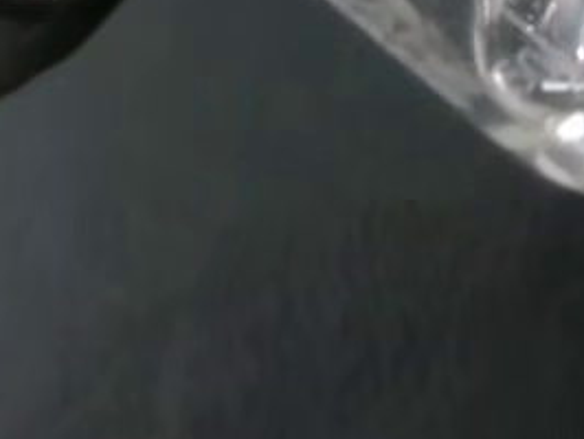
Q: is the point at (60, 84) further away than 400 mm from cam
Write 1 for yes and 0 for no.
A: 0
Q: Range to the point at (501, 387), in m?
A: About 0.143 m from the camera.
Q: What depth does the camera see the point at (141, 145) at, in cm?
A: It's about 25.8 cm away.
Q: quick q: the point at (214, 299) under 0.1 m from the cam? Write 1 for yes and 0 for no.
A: 0
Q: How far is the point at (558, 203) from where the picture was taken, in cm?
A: Around 15.3 cm.
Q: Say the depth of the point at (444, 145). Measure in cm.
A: Somewhere near 17.7 cm.
